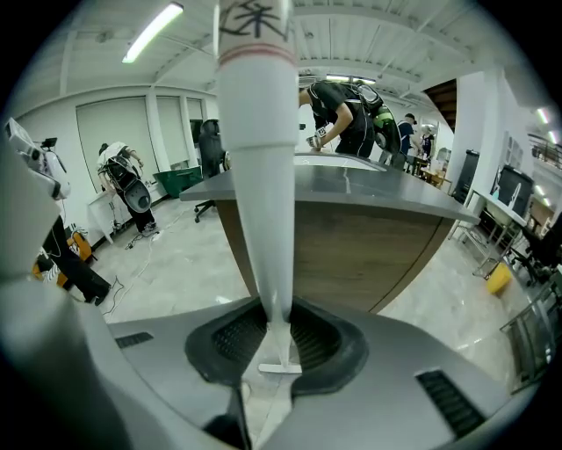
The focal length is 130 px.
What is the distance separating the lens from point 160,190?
2.339 m

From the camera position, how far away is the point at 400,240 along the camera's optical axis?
19.4 cm

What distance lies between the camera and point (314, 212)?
19.0 cm

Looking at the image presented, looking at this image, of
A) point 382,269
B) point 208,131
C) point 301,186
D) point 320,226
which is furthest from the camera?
point 208,131

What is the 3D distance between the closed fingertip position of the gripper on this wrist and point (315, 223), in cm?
13.0

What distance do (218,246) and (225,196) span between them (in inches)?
47.50

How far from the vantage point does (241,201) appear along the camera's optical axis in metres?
0.064

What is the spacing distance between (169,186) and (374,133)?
3.570 metres

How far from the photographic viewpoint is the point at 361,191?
13.3cm

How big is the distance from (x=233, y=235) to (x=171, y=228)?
6.246 feet

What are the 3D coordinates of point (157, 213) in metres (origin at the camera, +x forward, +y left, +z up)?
(1.980, 2.348, 0.336)

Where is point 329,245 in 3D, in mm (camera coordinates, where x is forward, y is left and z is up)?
(225, -86, -26)

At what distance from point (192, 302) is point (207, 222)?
3.503ft

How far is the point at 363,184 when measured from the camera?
0.516 ft

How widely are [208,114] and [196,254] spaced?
4.345m

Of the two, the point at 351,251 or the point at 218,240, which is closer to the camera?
the point at 351,251

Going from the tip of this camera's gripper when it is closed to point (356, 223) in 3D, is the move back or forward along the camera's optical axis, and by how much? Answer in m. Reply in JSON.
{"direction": "forward", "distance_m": 0.084}

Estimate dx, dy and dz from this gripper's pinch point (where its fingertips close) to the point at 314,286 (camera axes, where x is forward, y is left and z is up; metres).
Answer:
(0.204, -0.091, -0.084)

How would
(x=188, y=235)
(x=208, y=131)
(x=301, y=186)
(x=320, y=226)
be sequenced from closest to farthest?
(x=301, y=186), (x=320, y=226), (x=208, y=131), (x=188, y=235)

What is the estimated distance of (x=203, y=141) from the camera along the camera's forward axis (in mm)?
1085

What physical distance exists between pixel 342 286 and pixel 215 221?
1.650 m

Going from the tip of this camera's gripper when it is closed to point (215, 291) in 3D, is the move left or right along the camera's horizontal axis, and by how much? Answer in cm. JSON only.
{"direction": "left", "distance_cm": 45.2}

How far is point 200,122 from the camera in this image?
9.871ft

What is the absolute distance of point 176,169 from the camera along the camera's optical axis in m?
2.847

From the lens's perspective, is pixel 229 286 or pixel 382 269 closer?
pixel 382 269

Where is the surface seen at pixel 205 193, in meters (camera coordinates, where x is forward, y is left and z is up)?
(0.147, 0.092, 0.045)

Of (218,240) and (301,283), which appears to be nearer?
(301,283)
